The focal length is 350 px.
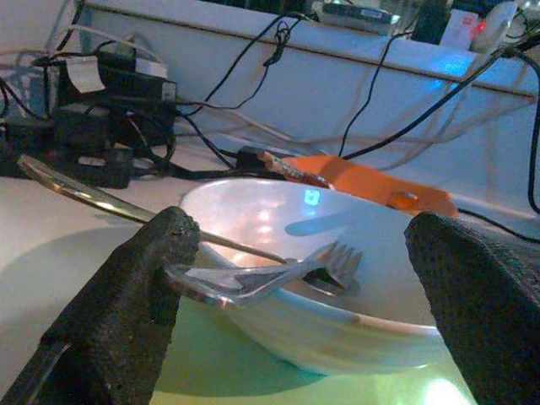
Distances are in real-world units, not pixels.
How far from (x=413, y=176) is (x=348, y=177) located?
0.496 feet

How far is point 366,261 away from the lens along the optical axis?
0.748 ft

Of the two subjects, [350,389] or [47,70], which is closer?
[350,389]

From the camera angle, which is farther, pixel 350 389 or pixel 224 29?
pixel 224 29

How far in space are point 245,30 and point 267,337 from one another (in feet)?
1.608

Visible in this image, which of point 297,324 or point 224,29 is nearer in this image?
point 297,324

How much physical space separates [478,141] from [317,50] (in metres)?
0.264

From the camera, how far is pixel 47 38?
53.0 centimetres

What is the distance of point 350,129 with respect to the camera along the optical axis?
0.510m

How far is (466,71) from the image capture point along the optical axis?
1.471ft

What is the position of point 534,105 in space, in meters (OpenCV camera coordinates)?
(0.351, -0.133, 0.447)

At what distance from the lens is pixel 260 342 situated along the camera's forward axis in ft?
0.465

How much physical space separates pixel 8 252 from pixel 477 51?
0.576 m

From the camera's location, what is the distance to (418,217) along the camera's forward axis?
98 mm

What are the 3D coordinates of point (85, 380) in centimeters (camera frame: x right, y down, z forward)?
(-3.0, 2.9, 5.5)

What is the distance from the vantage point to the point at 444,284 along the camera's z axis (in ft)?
0.267

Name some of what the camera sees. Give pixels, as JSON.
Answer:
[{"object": "metal fork", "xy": [290, 272]}]

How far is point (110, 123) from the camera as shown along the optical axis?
0.340 m
